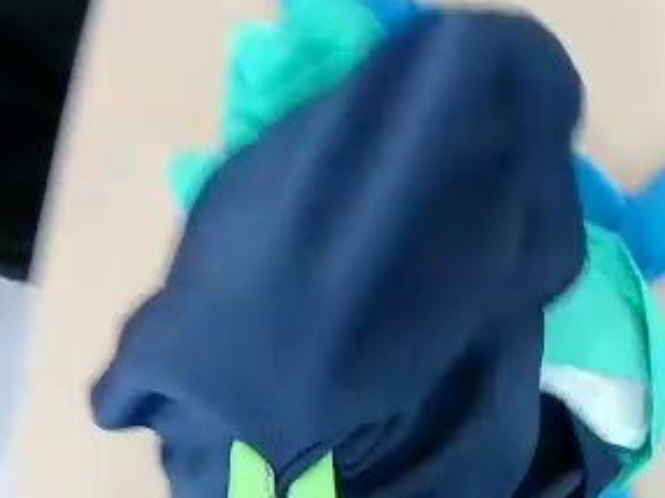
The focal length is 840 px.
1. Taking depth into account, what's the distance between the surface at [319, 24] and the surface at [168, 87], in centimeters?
19.9 cm
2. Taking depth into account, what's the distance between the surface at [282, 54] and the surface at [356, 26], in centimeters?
3.9 cm
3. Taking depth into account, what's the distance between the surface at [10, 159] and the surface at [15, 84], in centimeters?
7.3 cm
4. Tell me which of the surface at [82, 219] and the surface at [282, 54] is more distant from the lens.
the surface at [82, 219]
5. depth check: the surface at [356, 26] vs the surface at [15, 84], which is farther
the surface at [15, 84]
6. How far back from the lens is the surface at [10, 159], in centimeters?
75.3 cm
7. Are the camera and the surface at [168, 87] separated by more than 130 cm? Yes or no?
no
